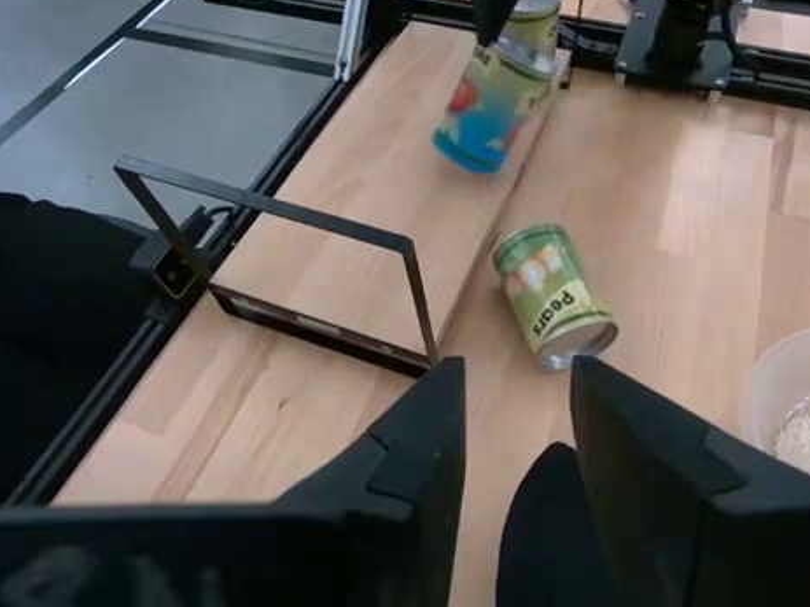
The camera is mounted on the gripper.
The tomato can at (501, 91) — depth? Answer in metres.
0.435 metres

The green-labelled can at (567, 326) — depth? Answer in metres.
0.414 metres

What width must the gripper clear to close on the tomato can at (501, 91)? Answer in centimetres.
5.8 centimetres

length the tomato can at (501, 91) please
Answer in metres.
0.107 metres

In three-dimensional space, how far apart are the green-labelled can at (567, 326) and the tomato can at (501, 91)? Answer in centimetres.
18.6 centimetres

